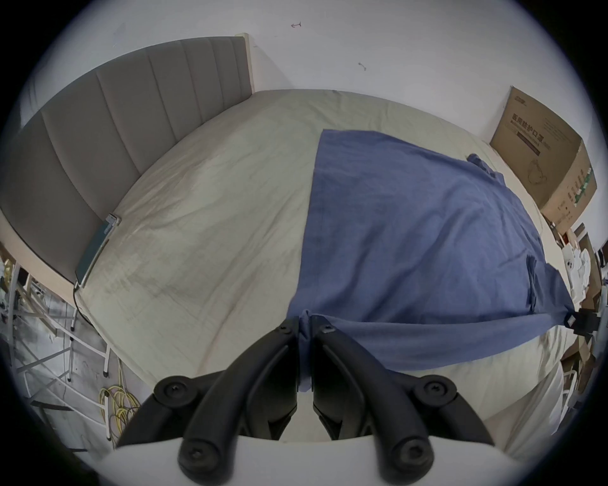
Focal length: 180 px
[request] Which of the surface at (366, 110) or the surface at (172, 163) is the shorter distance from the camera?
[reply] The surface at (172, 163).
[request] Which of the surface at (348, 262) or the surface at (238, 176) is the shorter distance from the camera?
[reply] The surface at (348, 262).
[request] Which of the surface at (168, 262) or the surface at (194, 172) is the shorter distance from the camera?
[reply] The surface at (168, 262).
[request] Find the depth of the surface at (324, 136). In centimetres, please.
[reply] Around 35.5cm.
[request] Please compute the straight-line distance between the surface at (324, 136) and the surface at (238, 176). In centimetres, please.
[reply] Around 21.5cm.
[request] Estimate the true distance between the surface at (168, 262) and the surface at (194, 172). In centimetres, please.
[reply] Around 19.8cm.
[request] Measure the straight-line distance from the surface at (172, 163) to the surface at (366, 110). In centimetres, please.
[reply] Around 63.0cm.
